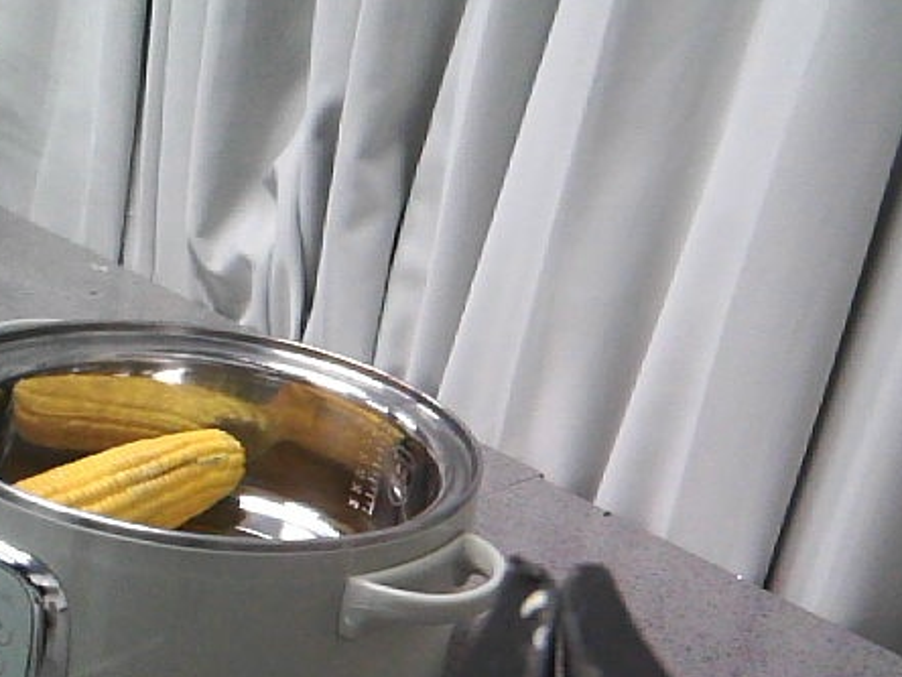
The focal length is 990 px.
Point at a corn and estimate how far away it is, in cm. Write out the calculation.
Location: (78, 413)
Opposite edges: (13, 412), (261, 412)
Size in pixels = 261 - 13 = 248 px
Actual size ≈ 12.4 cm
Depth = focal length * actual size / size in pixels = 990 * 12.4 / 248 = 49.5 cm
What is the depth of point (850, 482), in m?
0.703
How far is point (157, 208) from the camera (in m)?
1.053
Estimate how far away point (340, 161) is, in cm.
90.2
